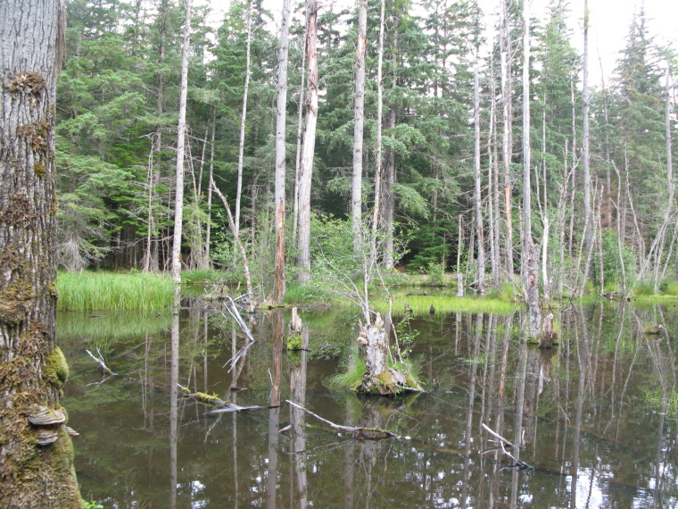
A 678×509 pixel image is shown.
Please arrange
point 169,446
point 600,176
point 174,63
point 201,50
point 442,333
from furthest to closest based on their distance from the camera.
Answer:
point 600,176 → point 201,50 → point 174,63 → point 442,333 → point 169,446

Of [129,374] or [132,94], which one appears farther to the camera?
[132,94]

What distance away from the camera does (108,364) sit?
7.25m

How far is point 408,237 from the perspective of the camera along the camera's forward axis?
33.7ft

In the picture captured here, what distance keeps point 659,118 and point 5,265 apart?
139ft

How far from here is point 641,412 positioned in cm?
572

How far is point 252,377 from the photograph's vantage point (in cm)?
683

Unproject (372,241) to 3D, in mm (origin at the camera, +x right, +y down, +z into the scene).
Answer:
(591, -228, 8172)

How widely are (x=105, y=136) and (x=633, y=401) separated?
2291 cm

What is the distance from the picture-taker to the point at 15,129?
275cm

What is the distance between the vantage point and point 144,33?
2598 cm

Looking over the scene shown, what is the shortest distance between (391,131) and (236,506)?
2174cm

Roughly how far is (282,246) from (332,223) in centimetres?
195

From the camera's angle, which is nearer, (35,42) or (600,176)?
(35,42)

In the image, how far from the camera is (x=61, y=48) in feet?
10.1

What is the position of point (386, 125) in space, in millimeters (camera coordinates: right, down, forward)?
(2691, -7269, 26094)

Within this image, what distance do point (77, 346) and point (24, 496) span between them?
6.43 meters

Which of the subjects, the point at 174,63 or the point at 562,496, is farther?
the point at 174,63

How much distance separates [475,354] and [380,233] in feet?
9.61

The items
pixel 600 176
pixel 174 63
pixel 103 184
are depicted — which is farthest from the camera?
pixel 600 176

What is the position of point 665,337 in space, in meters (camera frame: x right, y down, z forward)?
(7.81, 1.98, 11.08)

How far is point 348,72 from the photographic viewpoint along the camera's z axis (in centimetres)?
2372

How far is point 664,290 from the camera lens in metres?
22.5
